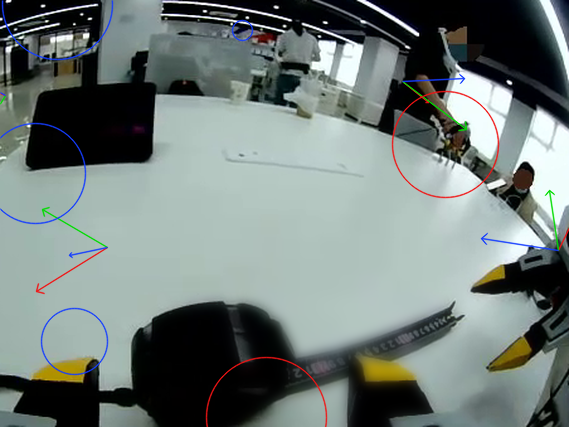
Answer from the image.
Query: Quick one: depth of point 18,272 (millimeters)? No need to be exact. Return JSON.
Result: {"result_mm": 156}
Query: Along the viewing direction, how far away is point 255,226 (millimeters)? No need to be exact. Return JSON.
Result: {"result_mm": 321}
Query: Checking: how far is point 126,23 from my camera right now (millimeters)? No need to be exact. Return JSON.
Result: {"result_mm": 3187}
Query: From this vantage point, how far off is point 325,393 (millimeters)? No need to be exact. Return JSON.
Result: {"result_mm": 171}
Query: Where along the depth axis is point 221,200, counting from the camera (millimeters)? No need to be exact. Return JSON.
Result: {"result_mm": 349}
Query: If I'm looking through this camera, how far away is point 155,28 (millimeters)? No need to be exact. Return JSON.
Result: {"result_mm": 3555}
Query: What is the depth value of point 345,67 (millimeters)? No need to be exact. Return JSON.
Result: {"result_mm": 5928}
